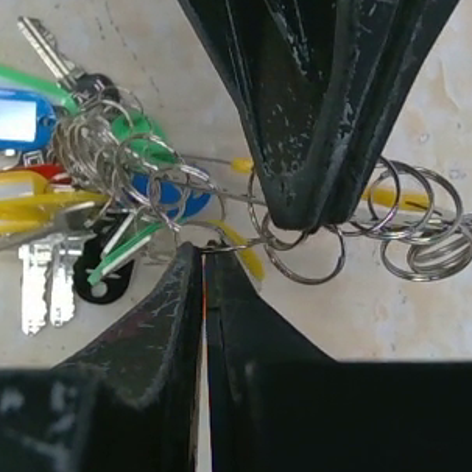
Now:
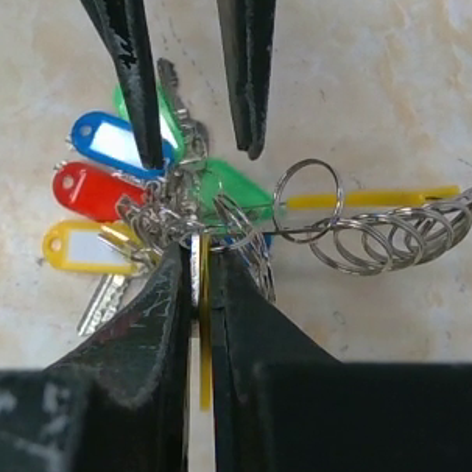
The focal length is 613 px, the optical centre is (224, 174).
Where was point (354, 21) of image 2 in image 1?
hidden
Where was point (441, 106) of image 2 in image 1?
hidden
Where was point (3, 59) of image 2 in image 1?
out of view
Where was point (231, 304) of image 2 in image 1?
on the gripper
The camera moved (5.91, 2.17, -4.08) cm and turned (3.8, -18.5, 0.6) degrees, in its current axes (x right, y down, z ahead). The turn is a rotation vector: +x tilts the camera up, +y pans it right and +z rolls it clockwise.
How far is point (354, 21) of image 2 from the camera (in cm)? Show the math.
In image 1: hidden, so can't triangulate
Estimated depth ≈ 29.8 cm
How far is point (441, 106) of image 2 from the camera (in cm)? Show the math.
In image 1: hidden, so can't triangulate
Estimated depth ≈ 29.1 cm
